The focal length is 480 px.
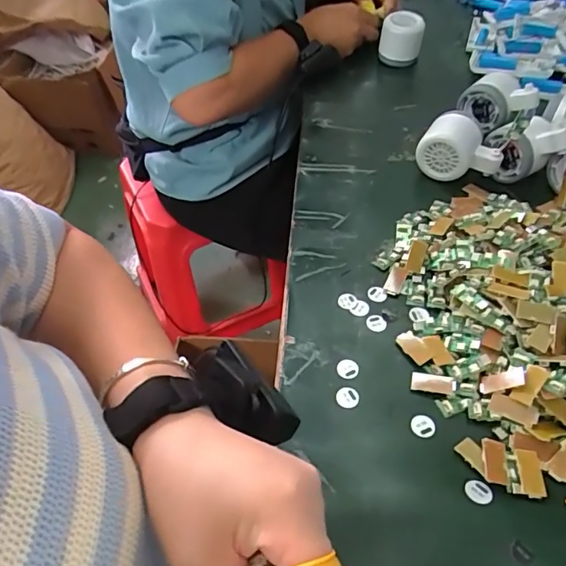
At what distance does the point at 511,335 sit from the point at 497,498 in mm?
126

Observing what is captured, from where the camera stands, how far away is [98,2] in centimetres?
202.1

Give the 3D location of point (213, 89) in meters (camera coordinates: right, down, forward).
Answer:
(-0.087, -0.242, 0.607)

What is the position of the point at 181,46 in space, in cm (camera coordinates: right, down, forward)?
(-11.9, -27.9, 57.3)

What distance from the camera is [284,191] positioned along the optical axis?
0.837 m

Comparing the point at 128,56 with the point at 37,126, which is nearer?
the point at 128,56

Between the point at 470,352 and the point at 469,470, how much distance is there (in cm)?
9.2

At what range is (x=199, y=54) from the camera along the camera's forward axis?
58.0 centimetres

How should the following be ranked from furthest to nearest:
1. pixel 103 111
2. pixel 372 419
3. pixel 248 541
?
pixel 103 111
pixel 372 419
pixel 248 541

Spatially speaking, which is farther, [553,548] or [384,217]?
[384,217]

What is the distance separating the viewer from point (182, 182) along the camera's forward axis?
79.2 cm

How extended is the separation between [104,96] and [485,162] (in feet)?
4.926

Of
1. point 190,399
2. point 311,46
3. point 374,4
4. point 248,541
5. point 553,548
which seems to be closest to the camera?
point 248,541

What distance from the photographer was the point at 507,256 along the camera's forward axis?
430 millimetres

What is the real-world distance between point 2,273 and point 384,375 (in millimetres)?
272

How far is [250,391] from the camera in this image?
0.933 feet

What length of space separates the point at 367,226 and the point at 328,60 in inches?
13.91

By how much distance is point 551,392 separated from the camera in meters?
0.340

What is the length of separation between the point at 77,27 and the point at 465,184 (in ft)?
6.242

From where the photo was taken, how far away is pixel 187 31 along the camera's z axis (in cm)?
56.2

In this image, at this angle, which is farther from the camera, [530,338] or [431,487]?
[530,338]

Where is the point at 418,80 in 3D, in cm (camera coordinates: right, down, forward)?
(19.9, -29.8, 71.1)

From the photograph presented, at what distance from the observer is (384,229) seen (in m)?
0.483
